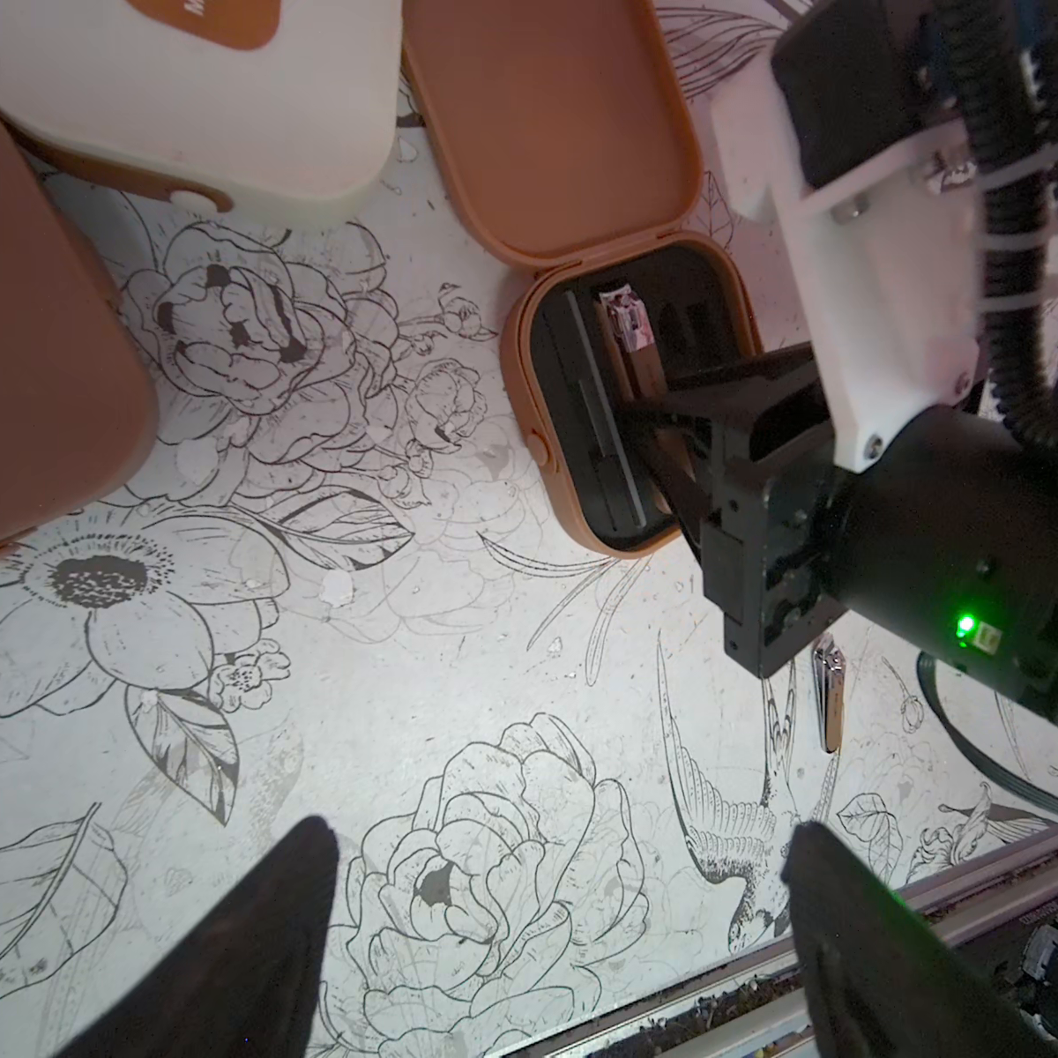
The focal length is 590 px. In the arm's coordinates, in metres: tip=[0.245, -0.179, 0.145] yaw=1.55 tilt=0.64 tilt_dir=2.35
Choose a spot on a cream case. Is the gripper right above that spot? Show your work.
Cream case: pixel (179, 100)
Where the gripper would land: (396, 660)
Error right in the image ≈ -0.060 m
Error up in the image ≈ 0.155 m
Image right, in the arm's axes = (cos(yaw), sin(yaw)) = (cos(1.55), sin(1.55)) = (0.021, 1.000)
Image up, in the arm's axes = (-sin(yaw), cos(yaw)) = (-1.000, 0.021)
Move = error right · image right + error up · image up = -0.060 · (0.021, 1.000) + 0.155 · (-1.000, 0.021) = (-0.156, -0.057) m
New position = tip + move = (0.245, -0.179) + (-0.156, -0.057) = (0.089, -0.236) m
Distance to move = √((-0.156)² + (-0.057)²) = 0.166 m
Lined up (within 0.02 m)? 0.166 ≥ 0.02, so no
